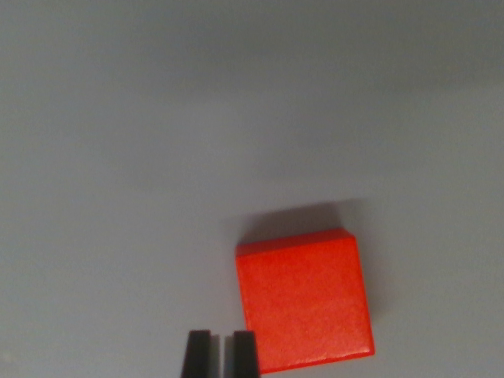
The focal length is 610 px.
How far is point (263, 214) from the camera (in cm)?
24.3
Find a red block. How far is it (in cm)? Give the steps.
Pixel: (304, 300)
Endpoints: (243, 311), (365, 290)
Apparent size = √((365 − 243)² + (311 − 290)²) = 124 px
Actual size ≈ 4.6 cm
Depth = focal length × actual size ÷ apparent size = 610 × 4.6 ÷ 124 = 22.6 cm
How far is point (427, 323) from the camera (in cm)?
24.4
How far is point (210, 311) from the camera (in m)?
0.24
